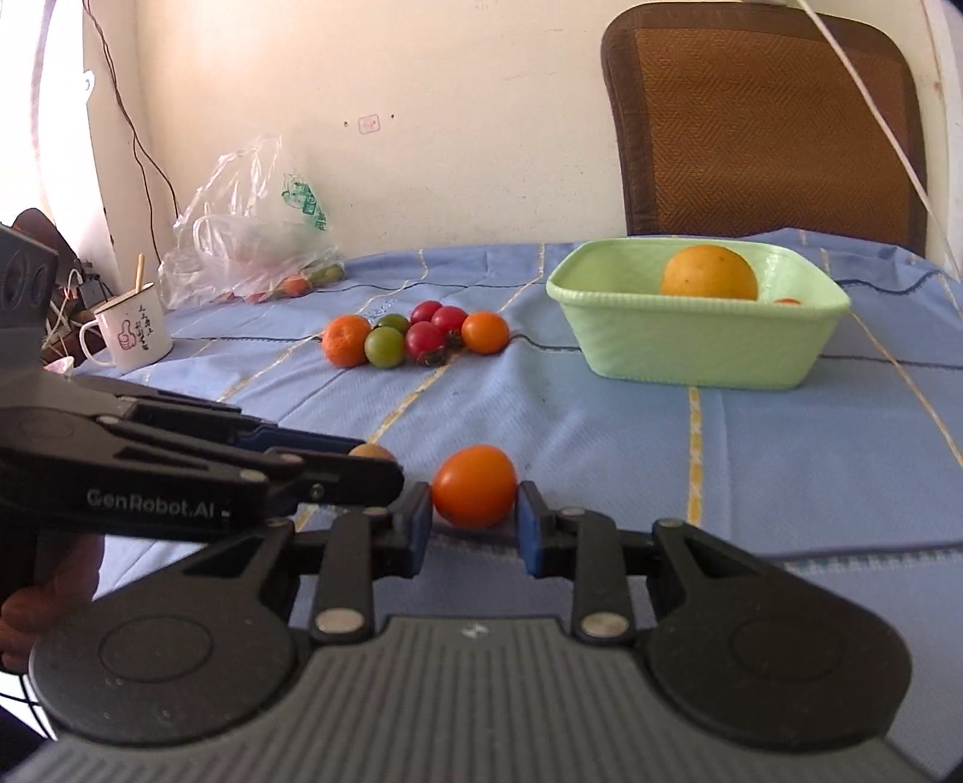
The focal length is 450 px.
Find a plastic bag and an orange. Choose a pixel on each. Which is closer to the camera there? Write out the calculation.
Plastic bag: at (252, 232), depth ~ 51.6 cm
Orange: at (342, 338), depth ~ 30.3 cm
Comparison: 30.3 < 51.6
Answer: orange
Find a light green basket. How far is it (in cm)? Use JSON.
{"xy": [633, 332], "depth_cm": 21.2}
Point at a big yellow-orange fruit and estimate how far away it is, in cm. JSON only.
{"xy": [700, 270], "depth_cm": 22.9}
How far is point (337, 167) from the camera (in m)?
0.568
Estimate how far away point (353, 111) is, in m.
0.515
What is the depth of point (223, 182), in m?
0.534
